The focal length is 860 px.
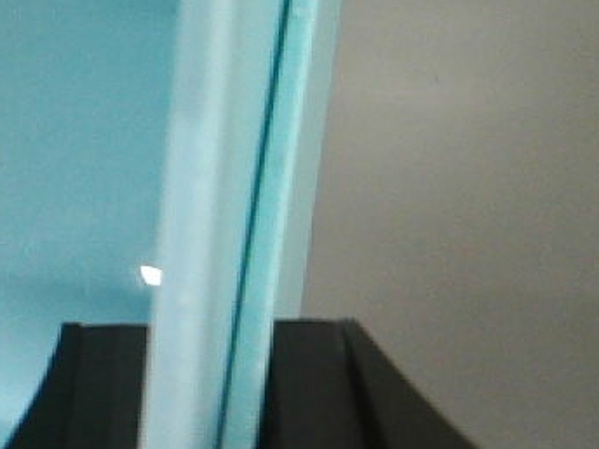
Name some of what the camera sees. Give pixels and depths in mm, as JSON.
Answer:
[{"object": "held bin", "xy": [222, 105], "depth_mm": 78}]

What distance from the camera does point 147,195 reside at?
0.227 meters

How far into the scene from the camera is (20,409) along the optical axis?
22.5 cm

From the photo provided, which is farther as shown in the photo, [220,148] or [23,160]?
[23,160]

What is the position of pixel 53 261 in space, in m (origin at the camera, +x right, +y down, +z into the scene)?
(-0.065, 0.010, 0.223)

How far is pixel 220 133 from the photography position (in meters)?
0.080

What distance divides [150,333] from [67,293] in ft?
0.462

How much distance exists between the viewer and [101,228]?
22.7 cm

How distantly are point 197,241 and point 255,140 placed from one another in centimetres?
2.5

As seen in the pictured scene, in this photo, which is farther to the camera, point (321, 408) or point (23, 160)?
point (23, 160)

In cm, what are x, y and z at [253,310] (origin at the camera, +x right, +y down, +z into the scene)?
(-0.5, 0.9, 9.5)

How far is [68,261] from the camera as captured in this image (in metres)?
0.224

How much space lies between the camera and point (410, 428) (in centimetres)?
8.9

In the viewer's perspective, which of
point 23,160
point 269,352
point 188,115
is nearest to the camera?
point 188,115

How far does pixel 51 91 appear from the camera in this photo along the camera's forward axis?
0.210 m

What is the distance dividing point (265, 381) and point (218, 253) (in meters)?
0.022

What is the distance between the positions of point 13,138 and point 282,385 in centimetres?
13.9

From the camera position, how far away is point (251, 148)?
0.098m
